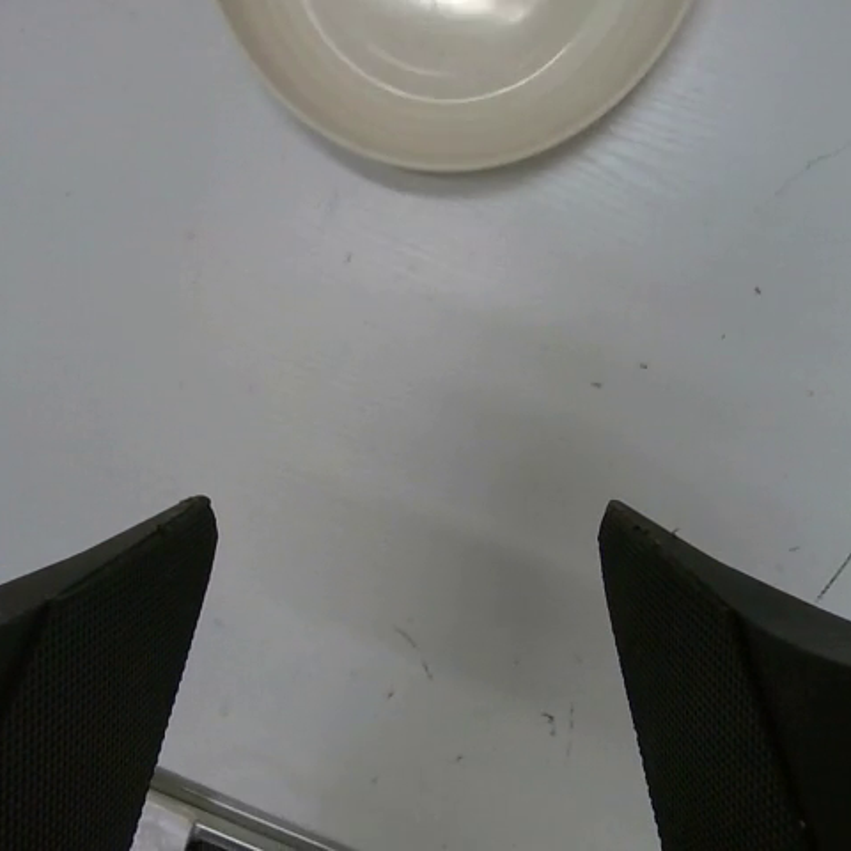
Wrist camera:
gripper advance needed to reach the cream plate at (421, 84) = 8.8 inches
